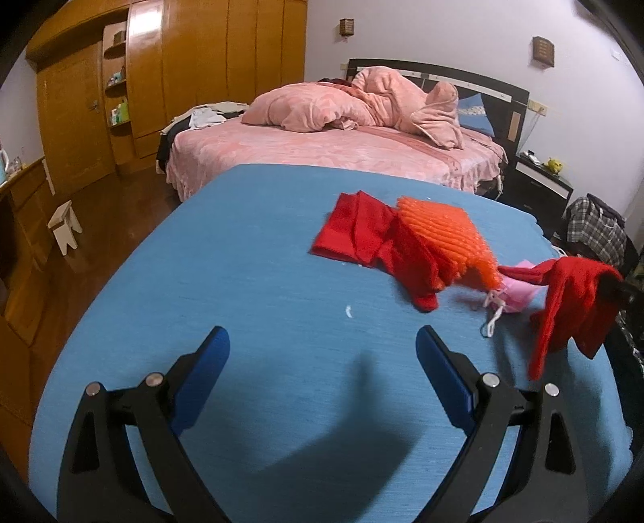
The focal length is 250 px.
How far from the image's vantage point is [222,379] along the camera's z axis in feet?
0.444

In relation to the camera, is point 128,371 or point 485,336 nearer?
point 128,371

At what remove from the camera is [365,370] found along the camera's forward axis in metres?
0.147

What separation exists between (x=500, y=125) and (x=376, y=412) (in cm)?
224.6

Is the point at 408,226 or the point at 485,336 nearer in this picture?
the point at 485,336

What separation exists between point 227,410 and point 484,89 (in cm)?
241.2

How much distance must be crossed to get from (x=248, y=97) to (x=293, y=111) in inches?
95.17

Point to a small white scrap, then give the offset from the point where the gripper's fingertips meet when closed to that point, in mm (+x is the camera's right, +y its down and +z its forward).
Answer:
(347, 311), offset (18, 0, 52)

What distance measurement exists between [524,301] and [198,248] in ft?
1.059

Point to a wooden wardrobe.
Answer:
(181, 72)

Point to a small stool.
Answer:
(65, 225)

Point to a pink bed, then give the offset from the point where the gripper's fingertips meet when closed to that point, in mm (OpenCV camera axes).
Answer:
[342, 148], offset (57, -380, 552)

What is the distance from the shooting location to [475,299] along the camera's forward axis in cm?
19.4

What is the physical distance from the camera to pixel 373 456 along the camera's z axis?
104mm

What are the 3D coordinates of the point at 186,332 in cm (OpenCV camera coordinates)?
(-10.1, 5.0, 15.9)

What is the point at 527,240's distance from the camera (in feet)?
0.934

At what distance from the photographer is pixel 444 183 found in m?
0.741

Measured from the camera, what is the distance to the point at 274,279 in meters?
0.205

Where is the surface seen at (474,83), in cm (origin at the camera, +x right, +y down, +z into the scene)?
(127.8, -153.2, 137.8)

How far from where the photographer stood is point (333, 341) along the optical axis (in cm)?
16.3
